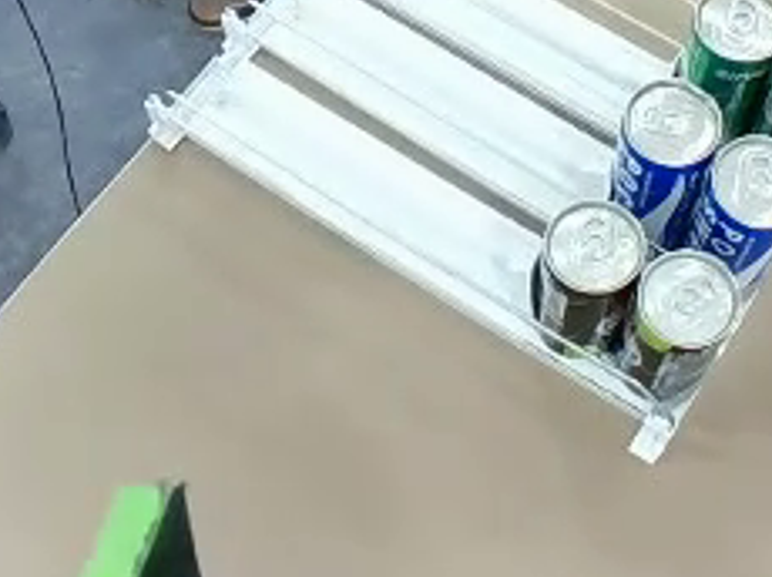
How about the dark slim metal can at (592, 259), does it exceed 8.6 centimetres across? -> no
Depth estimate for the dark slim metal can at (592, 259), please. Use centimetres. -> Roughly 60.3 centimetres from the viewpoint.
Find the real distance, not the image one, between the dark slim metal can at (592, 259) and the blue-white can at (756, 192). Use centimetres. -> roughly 9.0 centimetres
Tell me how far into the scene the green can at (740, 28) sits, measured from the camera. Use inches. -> Somewhere near 25.5 inches.
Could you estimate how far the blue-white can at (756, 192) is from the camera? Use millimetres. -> Looks like 602 millimetres.
